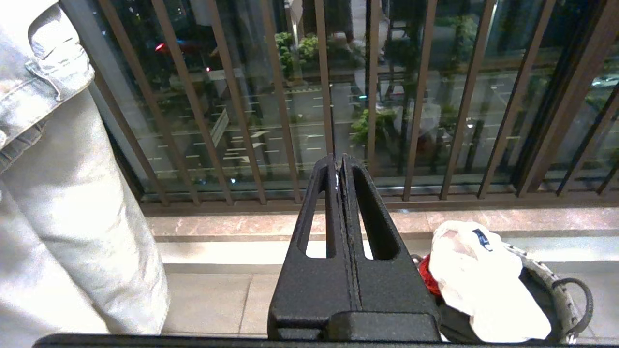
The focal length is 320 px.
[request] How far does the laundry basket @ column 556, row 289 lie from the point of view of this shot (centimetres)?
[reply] 76.2 cm
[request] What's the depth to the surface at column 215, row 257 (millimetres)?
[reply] 1210 mm
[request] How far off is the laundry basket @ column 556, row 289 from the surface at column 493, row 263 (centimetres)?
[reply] 15.6 cm
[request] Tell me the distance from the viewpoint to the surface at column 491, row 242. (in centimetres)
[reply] 78.6 cm
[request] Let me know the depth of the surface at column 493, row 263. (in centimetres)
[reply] 78.5 cm
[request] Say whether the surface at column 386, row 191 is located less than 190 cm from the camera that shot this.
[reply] yes
